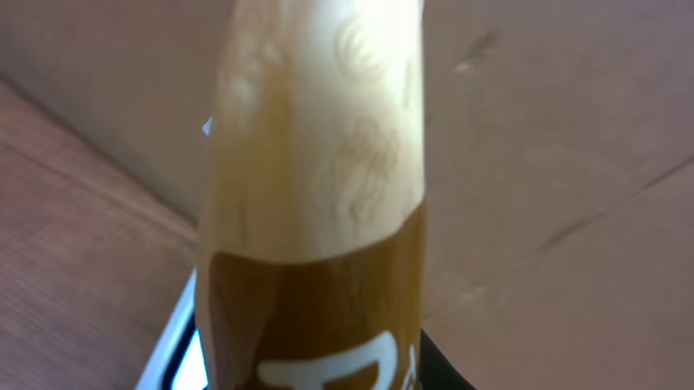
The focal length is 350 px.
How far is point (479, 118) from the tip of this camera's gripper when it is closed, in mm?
120

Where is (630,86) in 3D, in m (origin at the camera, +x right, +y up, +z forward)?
(0.114, 0.043, 0.138)

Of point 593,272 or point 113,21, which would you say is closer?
point 593,272

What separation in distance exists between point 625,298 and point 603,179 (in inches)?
2.98

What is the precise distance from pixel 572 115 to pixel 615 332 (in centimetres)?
13.6

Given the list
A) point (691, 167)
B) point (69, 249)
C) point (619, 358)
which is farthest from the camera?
point (69, 249)

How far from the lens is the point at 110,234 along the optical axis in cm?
24.9

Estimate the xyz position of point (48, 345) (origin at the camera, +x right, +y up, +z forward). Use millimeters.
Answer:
(-166, -85, 196)

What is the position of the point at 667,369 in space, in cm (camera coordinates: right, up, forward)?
(18.5, -10.1, 20.0)

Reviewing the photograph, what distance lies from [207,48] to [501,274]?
0.724ft

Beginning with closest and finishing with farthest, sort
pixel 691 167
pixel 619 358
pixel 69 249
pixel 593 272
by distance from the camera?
pixel 691 167 < pixel 593 272 < pixel 619 358 < pixel 69 249

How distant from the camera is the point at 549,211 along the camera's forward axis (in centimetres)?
17.8

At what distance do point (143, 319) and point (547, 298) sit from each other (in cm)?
25.1

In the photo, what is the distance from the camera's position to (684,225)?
0.515 ft

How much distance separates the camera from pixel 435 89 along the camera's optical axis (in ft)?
0.551

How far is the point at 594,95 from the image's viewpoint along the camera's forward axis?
14.4cm

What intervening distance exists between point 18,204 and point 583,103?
33.2cm

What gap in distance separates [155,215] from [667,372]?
0.352 metres

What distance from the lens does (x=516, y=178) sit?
0.176 meters

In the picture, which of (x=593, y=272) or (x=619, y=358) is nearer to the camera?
(x=593, y=272)

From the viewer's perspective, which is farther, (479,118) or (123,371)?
(123,371)

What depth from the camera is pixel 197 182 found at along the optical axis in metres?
0.276

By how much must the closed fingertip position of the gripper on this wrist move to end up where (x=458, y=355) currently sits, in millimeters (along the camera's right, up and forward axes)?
(86, -87, 167)

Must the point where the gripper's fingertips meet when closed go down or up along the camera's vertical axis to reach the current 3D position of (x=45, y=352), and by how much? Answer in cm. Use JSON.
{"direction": "down", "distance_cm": 5.3}

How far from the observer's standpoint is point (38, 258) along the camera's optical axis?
21.8cm

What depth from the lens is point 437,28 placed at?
0.505 ft

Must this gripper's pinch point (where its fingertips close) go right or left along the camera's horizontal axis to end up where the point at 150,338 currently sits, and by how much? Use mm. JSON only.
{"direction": "left", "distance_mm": 122}
